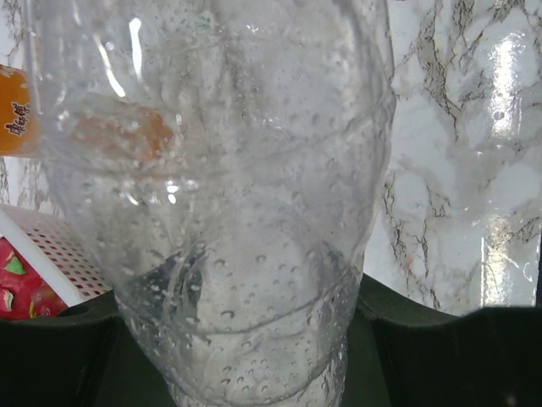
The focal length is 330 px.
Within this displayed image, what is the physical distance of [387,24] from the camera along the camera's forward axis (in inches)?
10.90

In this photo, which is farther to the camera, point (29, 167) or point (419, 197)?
point (29, 167)

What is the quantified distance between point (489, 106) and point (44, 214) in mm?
474

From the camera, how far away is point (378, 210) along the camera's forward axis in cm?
28.5

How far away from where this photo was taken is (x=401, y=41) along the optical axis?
0.896ft

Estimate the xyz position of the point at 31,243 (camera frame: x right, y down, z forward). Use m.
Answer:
(-0.215, 0.032, 0.293)

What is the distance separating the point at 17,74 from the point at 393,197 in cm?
28.9

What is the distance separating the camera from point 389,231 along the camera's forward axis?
0.28 m

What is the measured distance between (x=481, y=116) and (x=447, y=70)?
45mm

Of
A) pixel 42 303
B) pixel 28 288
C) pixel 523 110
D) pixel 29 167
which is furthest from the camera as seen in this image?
pixel 29 167

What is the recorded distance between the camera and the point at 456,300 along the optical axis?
26.6 cm

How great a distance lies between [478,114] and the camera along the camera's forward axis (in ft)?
0.84

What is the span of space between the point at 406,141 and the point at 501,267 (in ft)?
0.40

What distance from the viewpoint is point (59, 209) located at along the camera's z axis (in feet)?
1.40

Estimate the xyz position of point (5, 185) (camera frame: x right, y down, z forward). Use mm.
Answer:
(-380, -32, 465)

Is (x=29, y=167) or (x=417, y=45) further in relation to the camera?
(x=29, y=167)

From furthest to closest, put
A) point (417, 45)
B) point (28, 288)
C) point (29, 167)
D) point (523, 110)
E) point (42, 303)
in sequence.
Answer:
point (29, 167) > point (28, 288) > point (42, 303) > point (417, 45) > point (523, 110)

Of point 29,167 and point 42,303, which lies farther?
point 29,167

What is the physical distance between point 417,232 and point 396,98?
11.3cm

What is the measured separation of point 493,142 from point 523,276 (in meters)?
0.10

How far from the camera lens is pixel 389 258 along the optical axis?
11.14 inches

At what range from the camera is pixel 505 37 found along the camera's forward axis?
0.812 feet

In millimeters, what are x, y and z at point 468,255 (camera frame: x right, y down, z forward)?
(155, 38, 262)
